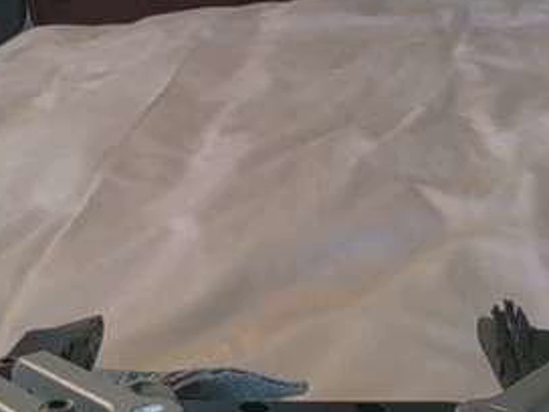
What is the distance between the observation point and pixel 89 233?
0.647 metres

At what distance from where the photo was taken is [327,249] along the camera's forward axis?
1.903 feet

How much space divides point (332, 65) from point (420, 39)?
0.539ft

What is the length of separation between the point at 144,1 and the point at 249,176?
8.082 feet

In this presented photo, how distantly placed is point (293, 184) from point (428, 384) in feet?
0.868

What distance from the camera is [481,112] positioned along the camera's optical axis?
31.73 inches

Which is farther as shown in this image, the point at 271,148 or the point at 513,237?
the point at 271,148

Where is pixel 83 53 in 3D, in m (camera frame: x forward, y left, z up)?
(1.281, 0.315, 0.252)

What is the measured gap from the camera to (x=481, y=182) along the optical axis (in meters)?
0.650

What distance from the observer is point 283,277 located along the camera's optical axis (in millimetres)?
556

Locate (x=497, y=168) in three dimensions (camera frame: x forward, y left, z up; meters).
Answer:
(0.667, -0.187, 0.032)

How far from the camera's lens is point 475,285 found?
51.5 centimetres

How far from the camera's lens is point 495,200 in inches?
24.12

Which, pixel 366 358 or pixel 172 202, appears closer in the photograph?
pixel 366 358

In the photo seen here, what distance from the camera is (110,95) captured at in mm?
1020

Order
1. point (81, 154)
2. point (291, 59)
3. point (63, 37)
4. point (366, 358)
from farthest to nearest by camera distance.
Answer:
1. point (63, 37)
2. point (291, 59)
3. point (81, 154)
4. point (366, 358)

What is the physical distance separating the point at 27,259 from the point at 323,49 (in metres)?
0.616

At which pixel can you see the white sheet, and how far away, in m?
[426, 146], 0.731 m
